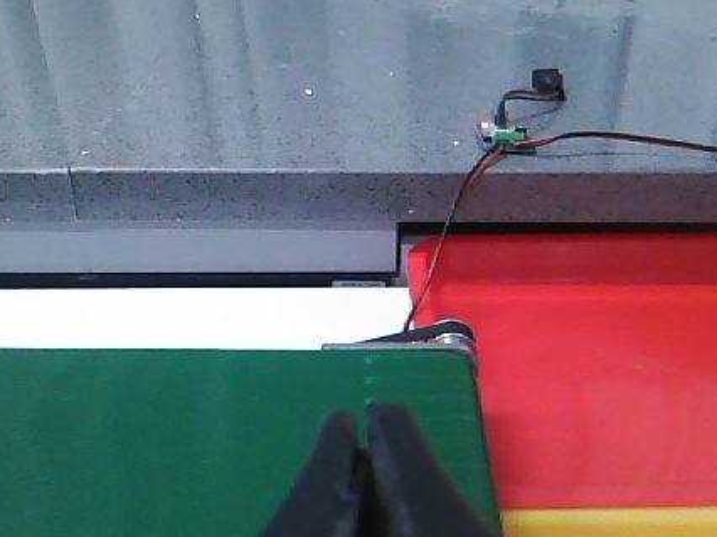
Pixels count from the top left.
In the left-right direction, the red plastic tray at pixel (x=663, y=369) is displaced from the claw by 0.183 m right.
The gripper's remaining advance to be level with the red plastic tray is 0.358 m.
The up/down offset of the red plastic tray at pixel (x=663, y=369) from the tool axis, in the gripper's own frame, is 0.179 m down.
